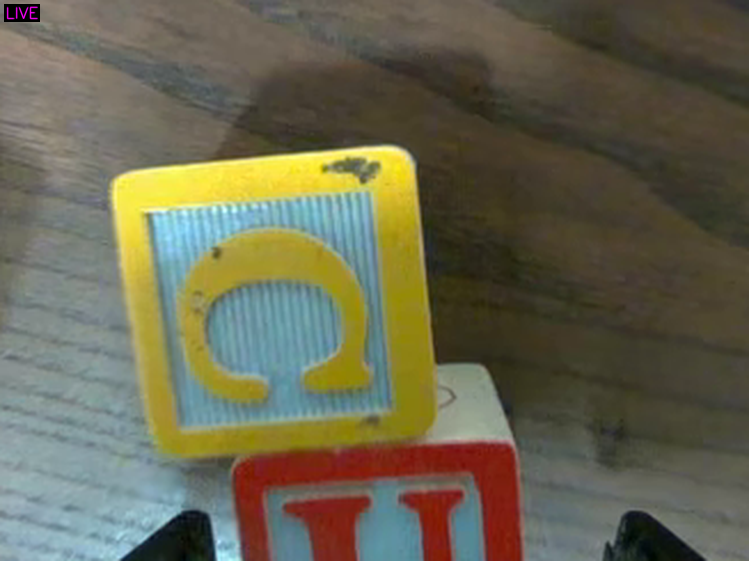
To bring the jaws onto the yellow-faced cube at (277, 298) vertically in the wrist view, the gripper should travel 4.0 cm up.
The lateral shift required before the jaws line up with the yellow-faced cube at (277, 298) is 1.1 cm to the left.
